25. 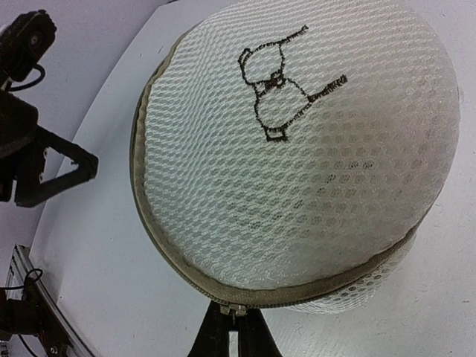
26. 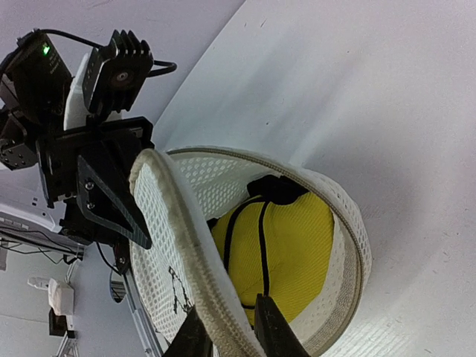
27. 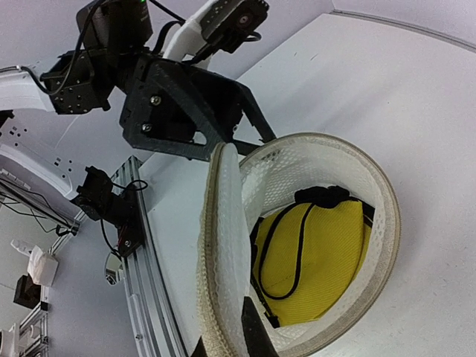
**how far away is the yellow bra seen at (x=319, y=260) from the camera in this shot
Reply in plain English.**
The z-distance from the camera to the yellow bra seen at (x=319, y=260) is 0.241 m.

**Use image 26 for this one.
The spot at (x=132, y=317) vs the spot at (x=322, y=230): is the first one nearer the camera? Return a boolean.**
false

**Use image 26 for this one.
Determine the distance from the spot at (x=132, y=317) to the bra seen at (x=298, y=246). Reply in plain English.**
In the real scene, the spot at (x=132, y=317) and the bra seen at (x=298, y=246) are separated by 0.394 m, point to point.

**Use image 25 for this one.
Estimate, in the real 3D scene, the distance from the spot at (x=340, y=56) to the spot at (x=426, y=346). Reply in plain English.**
Going straight from the spot at (x=340, y=56) to the spot at (x=426, y=346) covers 0.221 m.

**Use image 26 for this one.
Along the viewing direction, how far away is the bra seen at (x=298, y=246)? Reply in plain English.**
The range from the camera to the bra seen at (x=298, y=246) is 0.211 m.

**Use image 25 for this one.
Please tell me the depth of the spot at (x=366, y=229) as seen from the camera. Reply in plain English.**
The distance from the camera to the spot at (x=366, y=229) comes out to 0.065 m.

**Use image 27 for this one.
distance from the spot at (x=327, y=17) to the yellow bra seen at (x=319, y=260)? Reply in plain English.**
The direct distance between the spot at (x=327, y=17) and the yellow bra seen at (x=319, y=260) works out to 0.663 m.

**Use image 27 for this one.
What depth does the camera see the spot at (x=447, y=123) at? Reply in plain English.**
By my estimate, the spot at (x=447, y=123) is 0.269 m from the camera.

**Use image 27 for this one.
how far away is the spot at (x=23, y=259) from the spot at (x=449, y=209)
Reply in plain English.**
In the real scene, the spot at (x=449, y=209) and the spot at (x=23, y=259) are separated by 1.661 m, point to point.

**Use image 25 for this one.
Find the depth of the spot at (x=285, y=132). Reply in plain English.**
Measured from the camera, the spot at (x=285, y=132) is 0.085 m away.

